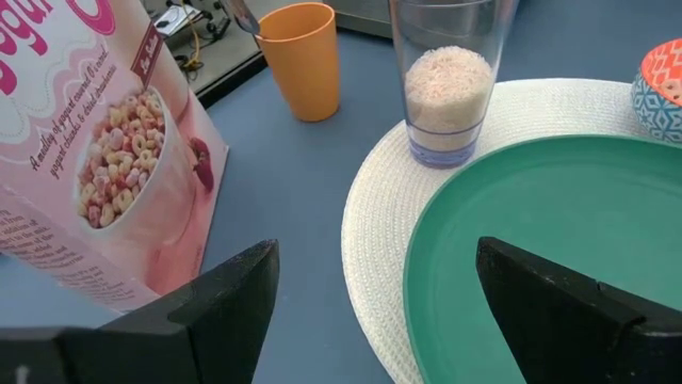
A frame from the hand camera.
1. Does aligning the hand with the plate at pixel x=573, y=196 involve moving right?
A) No
B) Yes
B
2. Should the end effector go left or right so it's aligned with the cup at pixel x=306, y=20?
A) right
B) left
B
3. If the hand keeps moving straight where it points, how far until the fingertips are level with the plate?
A) 150 millimeters
B) 106 millimeters
A
4. how far ahead of the gripper tips is the cup at pixel x=306, y=20 along its axis
A) 93 millimeters
B) 167 millimeters
C) 300 millimeters
D) 538 millimeters
C
5. Please tell me if, in the camera image, the end effector must shift up or down to be aimed at the cup at pixel x=306, y=20.
A) down
B) up
B
